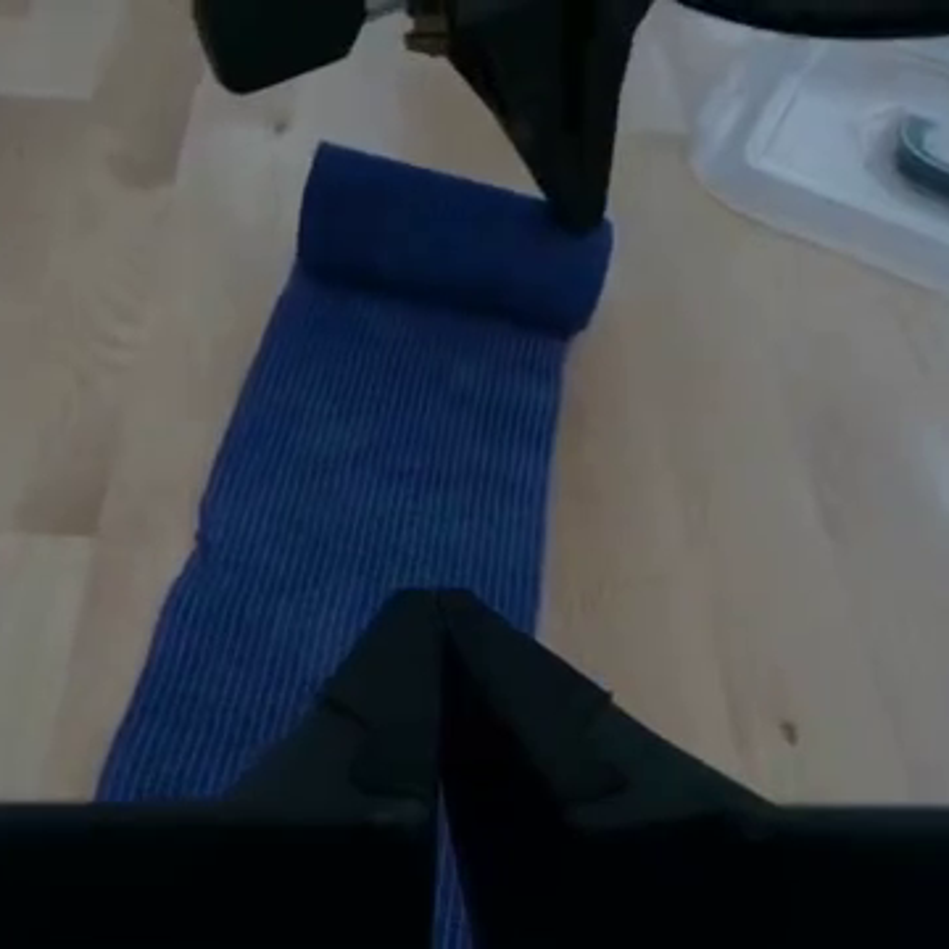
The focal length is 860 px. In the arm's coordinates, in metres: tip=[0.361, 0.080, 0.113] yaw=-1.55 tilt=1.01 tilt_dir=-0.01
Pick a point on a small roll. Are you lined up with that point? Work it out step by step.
Small roll: at (425, 235)
Spot straight below the gripper: (374, 858)
Gap right in the image ~ 0.017 m
Gap up in the image ~ 0.187 m
Image right, in the arm's axes = (cos(yaw), sin(yaw)) = (cos(-1.55), sin(-1.55)) = (0.021, -1.000)
Image up, in the arm's axes = (-sin(yaw), cos(yaw)) = (1.000, 0.021)
Move = gap right * image right + gap up * image up = 0.017 * (0.021, -1.000) + 0.187 * (1.000, 0.021) = (0.187, -0.013) m
Goal = tip + move = (0.361, 0.080) + (0.187, -0.013) = (0.548, 0.067) m
Length of the move = sqrt(0.187**2 + (-0.013)**2) = 0.187 m
Lined up (within 0.02 m)? 0.187 >= 0.02, so no
